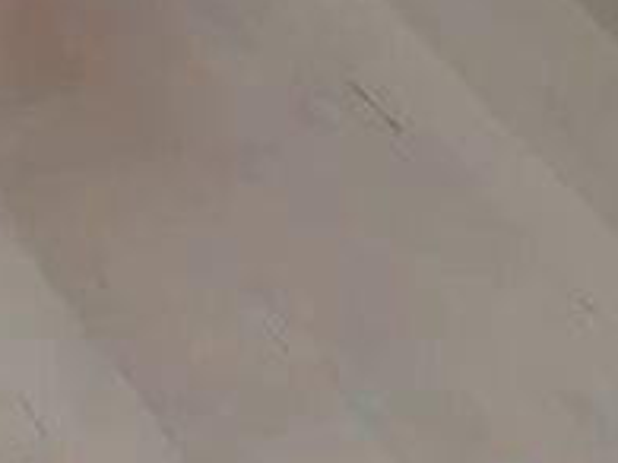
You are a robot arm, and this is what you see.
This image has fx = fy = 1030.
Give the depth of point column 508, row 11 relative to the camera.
I'd say 0.349 meters.
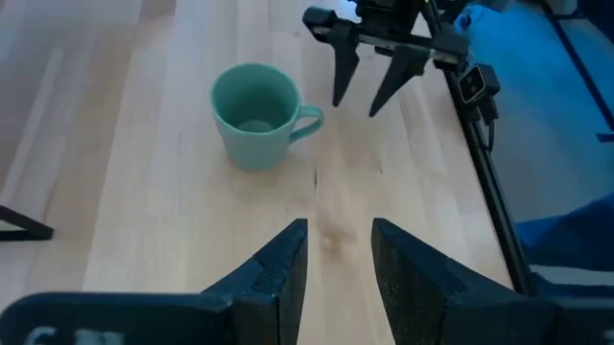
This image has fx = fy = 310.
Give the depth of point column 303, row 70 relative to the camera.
I'd say 0.454 meters.
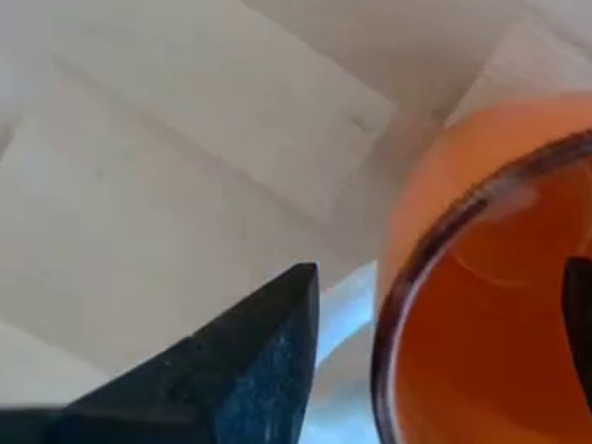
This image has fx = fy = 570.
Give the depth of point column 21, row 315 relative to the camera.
I'd say 0.218 meters.
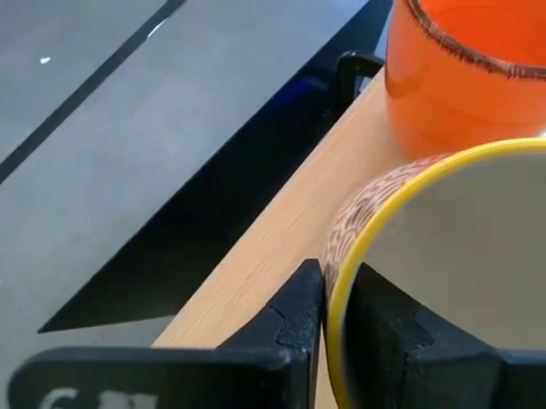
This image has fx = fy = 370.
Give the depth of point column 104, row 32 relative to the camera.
I'd say 1.531 meters.
